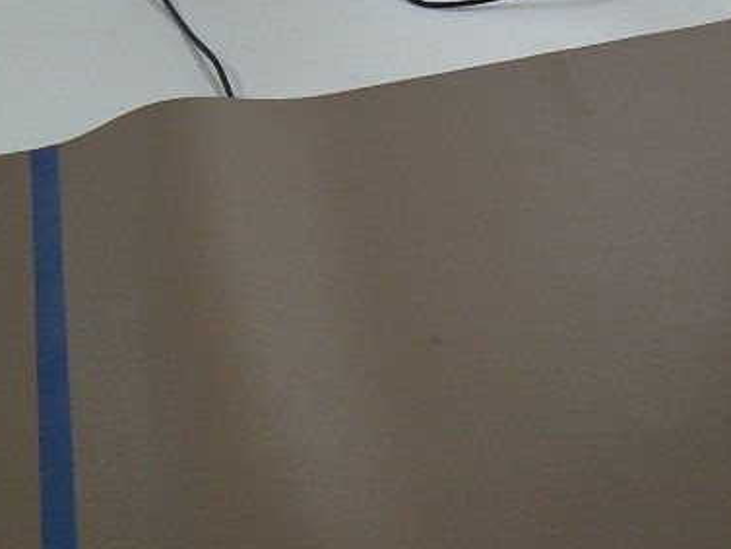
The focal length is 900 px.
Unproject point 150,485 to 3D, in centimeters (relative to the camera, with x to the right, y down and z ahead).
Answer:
(-6.2, 6.2, 26.9)

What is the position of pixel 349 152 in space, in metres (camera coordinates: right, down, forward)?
(-0.006, -0.045, 0.336)

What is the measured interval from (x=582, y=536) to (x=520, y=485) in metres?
0.02

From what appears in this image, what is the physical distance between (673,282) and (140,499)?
0.18 metres

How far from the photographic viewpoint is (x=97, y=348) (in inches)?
11.67

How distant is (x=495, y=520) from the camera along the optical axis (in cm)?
25.7

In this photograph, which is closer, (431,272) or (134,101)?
(431,272)

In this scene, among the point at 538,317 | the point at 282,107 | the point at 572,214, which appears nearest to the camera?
the point at 538,317

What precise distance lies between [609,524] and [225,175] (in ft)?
0.59

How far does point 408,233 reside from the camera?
31.4 centimetres

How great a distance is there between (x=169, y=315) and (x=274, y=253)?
0.132 feet

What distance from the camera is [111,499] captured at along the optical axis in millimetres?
268

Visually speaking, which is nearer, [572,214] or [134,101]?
[572,214]

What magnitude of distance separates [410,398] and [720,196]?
136mm

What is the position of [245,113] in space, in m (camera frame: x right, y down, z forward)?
(-0.045, -0.061, 0.349)

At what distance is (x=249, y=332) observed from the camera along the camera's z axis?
0.971ft

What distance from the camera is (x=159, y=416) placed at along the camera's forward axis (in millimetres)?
282

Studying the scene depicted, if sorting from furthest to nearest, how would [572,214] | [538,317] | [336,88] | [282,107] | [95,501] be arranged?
[336,88] > [282,107] > [572,214] > [538,317] > [95,501]

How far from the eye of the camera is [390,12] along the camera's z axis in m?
0.53

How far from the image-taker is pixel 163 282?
309 millimetres

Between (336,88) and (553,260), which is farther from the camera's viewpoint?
(336,88)

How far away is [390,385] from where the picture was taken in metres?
0.28

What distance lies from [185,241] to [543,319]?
0.13 meters
